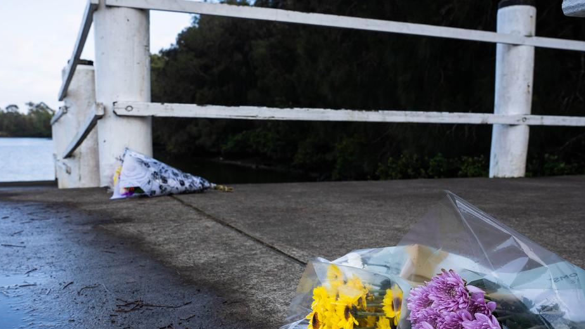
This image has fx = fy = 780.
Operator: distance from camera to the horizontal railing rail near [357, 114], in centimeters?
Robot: 319 cm
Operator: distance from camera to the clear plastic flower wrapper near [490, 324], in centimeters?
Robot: 120 cm
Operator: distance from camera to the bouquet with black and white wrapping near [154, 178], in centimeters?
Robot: 277 cm
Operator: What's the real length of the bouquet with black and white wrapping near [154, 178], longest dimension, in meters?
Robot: 0.42 m
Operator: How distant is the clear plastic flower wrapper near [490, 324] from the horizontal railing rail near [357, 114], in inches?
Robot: 82 in
